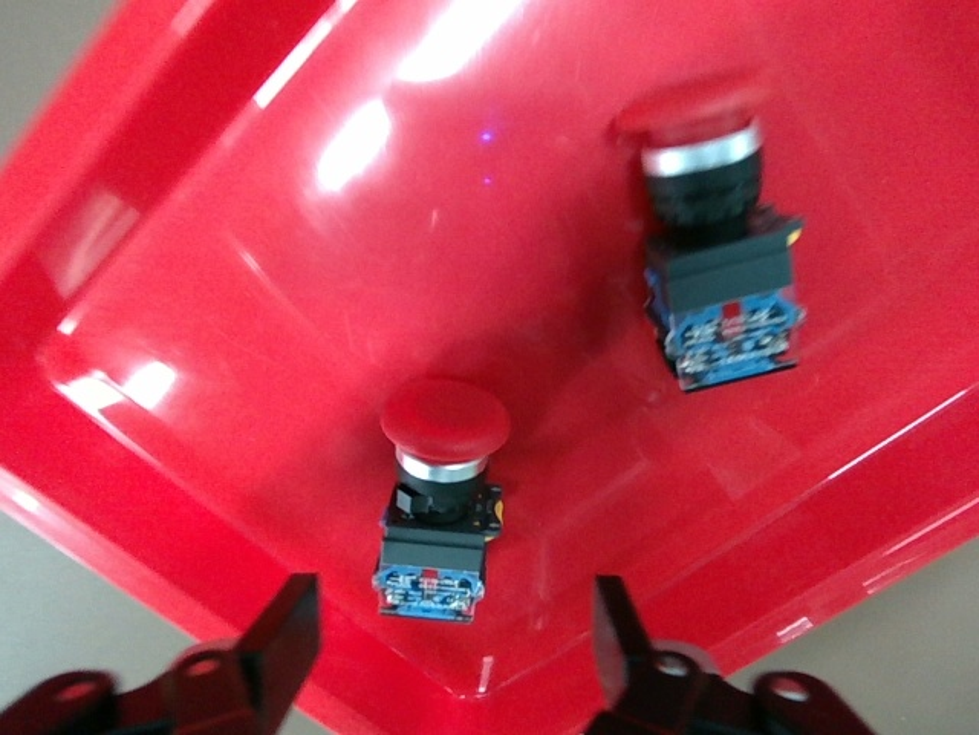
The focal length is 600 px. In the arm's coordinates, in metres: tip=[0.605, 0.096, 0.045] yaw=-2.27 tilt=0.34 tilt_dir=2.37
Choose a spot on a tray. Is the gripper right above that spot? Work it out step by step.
Tray: at (306, 307)
Where the gripper would land: (459, 569)
Offset right in the image ~ -0.047 m
Offset up in the image ~ 0.069 m
Image right, in the arm's axes = (cos(yaw), sin(yaw)) = (cos(-2.27), sin(-2.27)) = (-0.644, -0.765)
Image up, in the arm's axes = (-sin(yaw), cos(yaw)) = (0.765, -0.644)
Move = offset right * image right + offset up * image up = -0.047 * (-0.644, -0.765) + 0.069 * (0.765, -0.644) = (0.083, -0.008) m
Goal = tip + move = (0.605, 0.096) + (0.083, -0.008) = (0.688, 0.088) m
Distance to move = sqrt(0.083**2 + (-0.008)**2) = 0.083 m
Lined up (within 0.02 m)? 0.083 >= 0.02, so no
